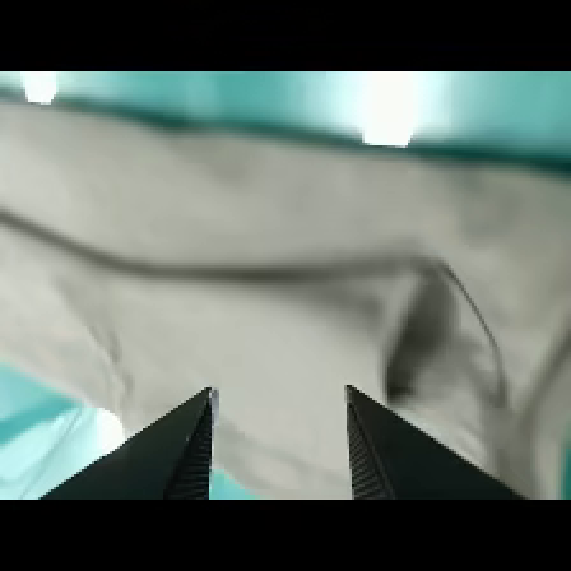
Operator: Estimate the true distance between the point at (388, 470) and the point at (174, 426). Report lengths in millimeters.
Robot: Close to 50 mm.
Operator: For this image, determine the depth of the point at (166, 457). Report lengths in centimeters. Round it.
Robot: Somewhere near 12 cm.
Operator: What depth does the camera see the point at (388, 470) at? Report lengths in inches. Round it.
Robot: The point at (388, 470) sits about 5 in away.
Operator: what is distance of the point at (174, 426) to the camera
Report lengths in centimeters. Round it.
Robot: 14 cm or so.
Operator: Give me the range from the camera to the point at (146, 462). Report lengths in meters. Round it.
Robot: Looks like 0.12 m.
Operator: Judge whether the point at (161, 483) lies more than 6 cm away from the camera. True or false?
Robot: true
